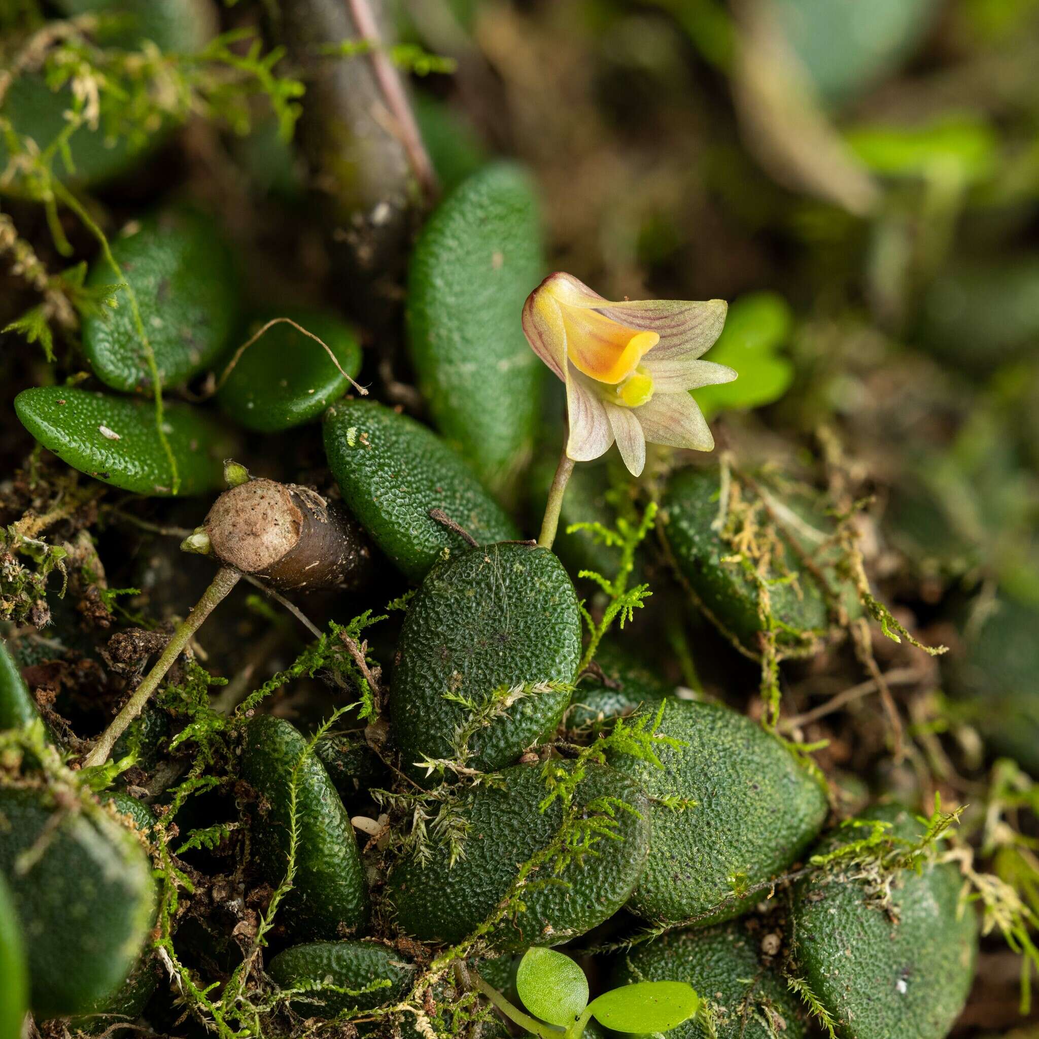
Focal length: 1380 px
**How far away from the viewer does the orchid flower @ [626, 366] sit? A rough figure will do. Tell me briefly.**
Seen from the camera, the orchid flower @ [626, 366] lies at a depth of 0.06 m.

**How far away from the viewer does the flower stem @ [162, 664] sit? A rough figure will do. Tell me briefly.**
Seen from the camera, the flower stem @ [162, 664] lies at a depth of 0.06 m.

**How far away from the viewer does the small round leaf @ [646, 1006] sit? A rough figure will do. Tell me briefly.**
Seen from the camera, the small round leaf @ [646, 1006] lies at a depth of 0.06 m.

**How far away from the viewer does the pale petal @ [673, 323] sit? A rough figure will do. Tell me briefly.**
Seen from the camera, the pale petal @ [673, 323] lies at a depth of 0.07 m.

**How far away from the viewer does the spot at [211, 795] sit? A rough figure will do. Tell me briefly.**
Seen from the camera, the spot at [211, 795] lies at a depth of 0.06 m.

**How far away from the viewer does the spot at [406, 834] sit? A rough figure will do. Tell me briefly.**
Seen from the camera, the spot at [406, 834] lies at a depth of 0.06 m.

